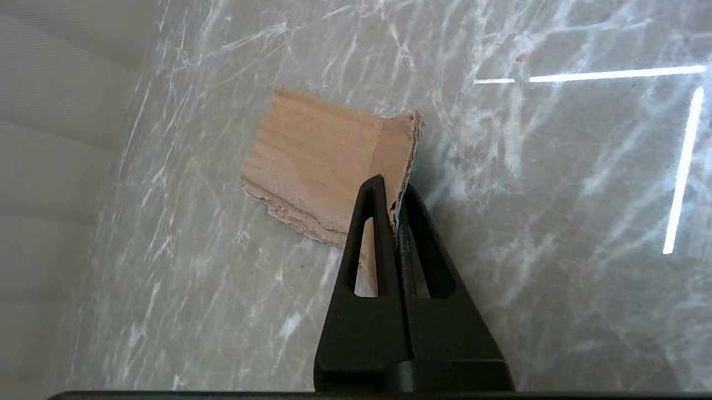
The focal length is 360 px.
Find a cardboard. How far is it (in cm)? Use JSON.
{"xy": [327, 145], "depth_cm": 15.6}
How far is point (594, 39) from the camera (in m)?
0.11
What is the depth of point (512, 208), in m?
0.11
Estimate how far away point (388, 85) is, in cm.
15.2
